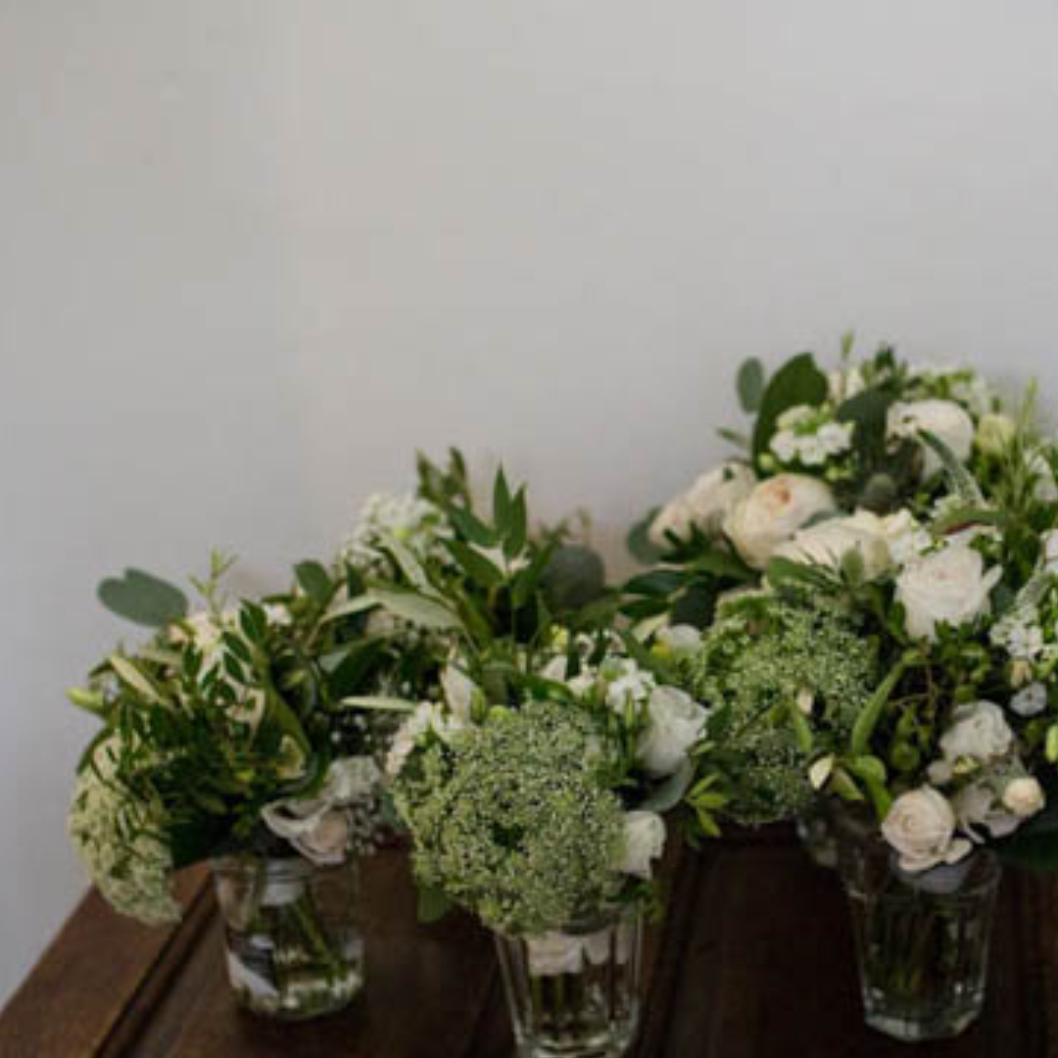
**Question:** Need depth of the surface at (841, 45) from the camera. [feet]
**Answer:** 6.0 feet

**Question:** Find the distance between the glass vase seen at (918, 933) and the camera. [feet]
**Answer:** 5.4 feet

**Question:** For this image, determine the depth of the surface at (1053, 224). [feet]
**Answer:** 6.1 feet

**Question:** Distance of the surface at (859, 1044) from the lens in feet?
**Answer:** 5.5 feet

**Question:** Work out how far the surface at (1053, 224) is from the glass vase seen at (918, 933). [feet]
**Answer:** 1.6 feet

